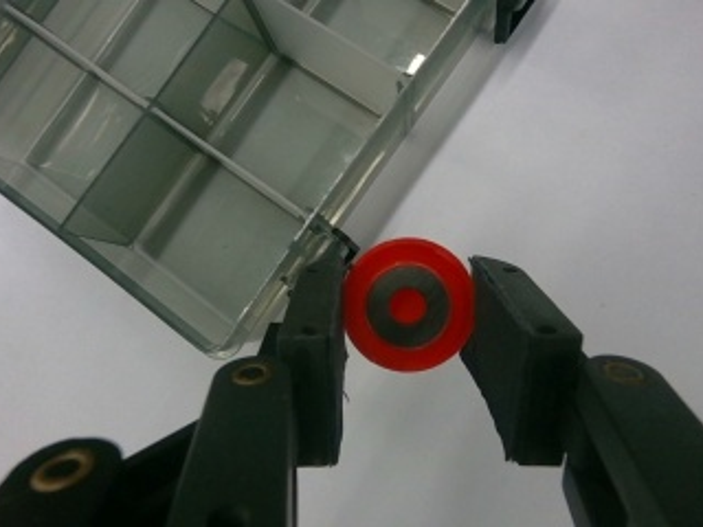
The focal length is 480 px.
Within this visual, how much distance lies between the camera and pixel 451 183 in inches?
6.91

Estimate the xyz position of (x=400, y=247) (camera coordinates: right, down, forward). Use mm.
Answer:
(9, -3, 87)

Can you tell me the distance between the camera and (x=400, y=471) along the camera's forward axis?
0.168m

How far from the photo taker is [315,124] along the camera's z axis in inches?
7.23

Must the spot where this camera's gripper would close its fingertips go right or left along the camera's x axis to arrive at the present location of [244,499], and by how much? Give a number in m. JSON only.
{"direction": "left", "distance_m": 0.024}

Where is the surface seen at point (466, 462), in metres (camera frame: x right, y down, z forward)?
(0.041, 0.070, 0.166)

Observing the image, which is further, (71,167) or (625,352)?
(71,167)

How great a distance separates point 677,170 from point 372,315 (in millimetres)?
142

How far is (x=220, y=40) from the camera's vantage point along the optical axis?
155 millimetres

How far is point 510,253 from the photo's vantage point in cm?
17.0

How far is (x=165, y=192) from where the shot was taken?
0.606ft

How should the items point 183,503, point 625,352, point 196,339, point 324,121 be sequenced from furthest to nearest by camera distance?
point 324,121 → point 625,352 → point 196,339 → point 183,503

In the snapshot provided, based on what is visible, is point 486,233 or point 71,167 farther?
point 71,167

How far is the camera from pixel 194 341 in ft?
0.460

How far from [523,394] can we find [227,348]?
0.304ft

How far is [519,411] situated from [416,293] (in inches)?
1.07

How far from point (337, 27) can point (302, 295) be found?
5.59 inches

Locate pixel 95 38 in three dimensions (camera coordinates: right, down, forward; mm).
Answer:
(-105, -92, 198)

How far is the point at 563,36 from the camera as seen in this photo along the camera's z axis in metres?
0.175

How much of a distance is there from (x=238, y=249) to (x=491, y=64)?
118mm

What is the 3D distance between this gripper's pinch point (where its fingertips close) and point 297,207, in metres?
0.078

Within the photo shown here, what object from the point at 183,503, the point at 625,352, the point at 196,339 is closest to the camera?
the point at 183,503

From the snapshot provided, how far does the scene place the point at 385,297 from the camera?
8.8cm

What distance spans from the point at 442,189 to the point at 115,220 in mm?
117

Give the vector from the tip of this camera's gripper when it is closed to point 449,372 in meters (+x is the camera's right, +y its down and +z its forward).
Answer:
(0.021, 0.031, 0.056)

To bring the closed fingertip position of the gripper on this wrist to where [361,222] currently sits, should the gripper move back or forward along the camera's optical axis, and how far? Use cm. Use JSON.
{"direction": "forward", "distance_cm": 6.5}

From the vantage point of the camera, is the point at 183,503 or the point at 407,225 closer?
the point at 183,503
